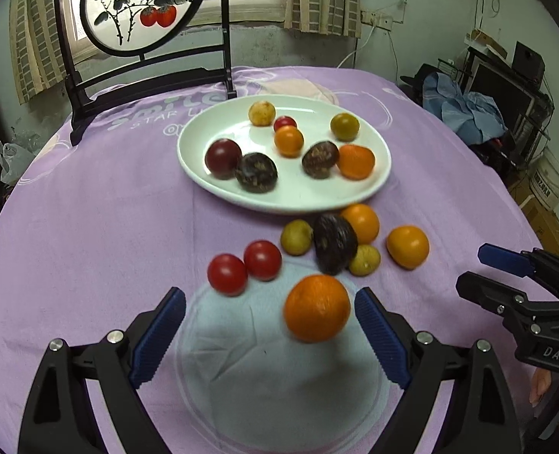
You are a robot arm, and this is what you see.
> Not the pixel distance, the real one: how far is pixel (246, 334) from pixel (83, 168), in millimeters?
Straight line: 333mm.
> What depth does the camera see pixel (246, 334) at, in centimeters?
It's about 15.3cm away.
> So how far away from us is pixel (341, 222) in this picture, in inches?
The camera is 6.7in from pixel (341, 222).
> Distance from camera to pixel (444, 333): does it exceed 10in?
No
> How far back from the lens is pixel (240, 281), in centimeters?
That's 16.1cm.
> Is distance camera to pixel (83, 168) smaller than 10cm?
No
